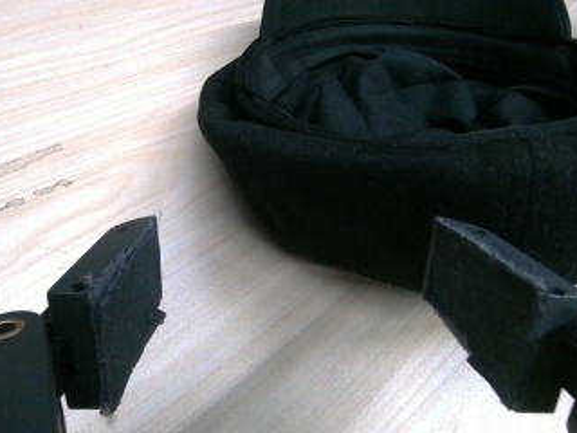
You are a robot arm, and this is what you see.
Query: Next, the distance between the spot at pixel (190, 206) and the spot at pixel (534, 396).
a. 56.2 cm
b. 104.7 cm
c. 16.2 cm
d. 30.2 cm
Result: c. 16.2 cm
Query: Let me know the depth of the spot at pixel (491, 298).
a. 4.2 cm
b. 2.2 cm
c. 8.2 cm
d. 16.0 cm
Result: c. 8.2 cm
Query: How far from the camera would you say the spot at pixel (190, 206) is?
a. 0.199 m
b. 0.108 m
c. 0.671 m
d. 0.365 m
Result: a. 0.199 m
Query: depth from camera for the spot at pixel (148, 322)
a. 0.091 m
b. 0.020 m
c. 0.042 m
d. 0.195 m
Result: a. 0.091 m
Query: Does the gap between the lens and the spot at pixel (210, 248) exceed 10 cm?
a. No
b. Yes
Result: b. Yes
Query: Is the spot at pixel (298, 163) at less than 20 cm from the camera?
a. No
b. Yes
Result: b. Yes
